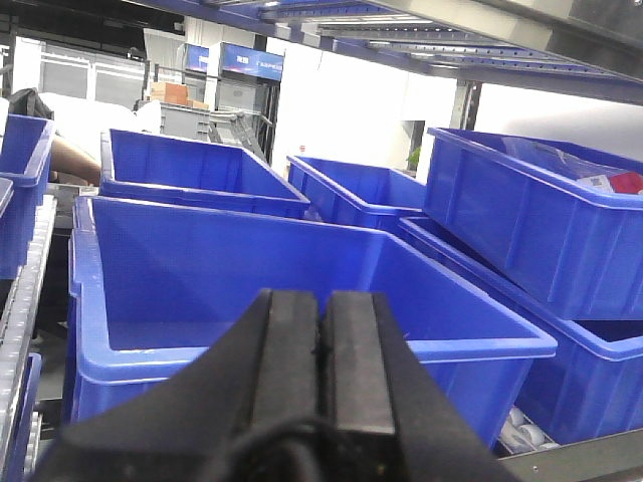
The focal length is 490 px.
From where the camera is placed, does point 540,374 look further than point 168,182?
No

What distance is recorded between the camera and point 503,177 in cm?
75.3

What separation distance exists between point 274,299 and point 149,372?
237 millimetres

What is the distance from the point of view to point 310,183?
3.760 ft

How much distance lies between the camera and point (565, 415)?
0.63 m

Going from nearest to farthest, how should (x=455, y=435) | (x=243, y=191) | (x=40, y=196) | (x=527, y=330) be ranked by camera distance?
1. (x=455, y=435)
2. (x=527, y=330)
3. (x=40, y=196)
4. (x=243, y=191)

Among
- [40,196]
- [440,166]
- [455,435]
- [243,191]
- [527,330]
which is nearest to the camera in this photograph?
[455,435]

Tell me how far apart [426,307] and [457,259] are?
0.496 ft

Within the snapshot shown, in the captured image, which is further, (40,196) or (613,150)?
(613,150)

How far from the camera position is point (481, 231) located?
804mm

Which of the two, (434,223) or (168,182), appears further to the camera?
(168,182)

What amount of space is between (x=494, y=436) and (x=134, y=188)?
58.2cm

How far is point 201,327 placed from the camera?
0.71 metres

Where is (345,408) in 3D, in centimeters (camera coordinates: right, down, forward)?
(0.6, 3.1, 8.1)

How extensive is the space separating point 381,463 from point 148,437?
34mm

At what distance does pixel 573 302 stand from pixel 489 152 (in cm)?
26.5

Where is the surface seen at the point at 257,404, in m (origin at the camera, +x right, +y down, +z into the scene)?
(-0.008, 0.030, 0.080)

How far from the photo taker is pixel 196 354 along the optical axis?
0.34 meters

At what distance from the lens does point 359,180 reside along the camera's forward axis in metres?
1.35

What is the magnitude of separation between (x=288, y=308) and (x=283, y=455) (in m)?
0.04

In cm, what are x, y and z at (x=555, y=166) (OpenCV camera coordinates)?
(43.1, -9.3, 88.4)

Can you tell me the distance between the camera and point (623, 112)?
3.330 feet

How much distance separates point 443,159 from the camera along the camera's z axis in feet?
3.02
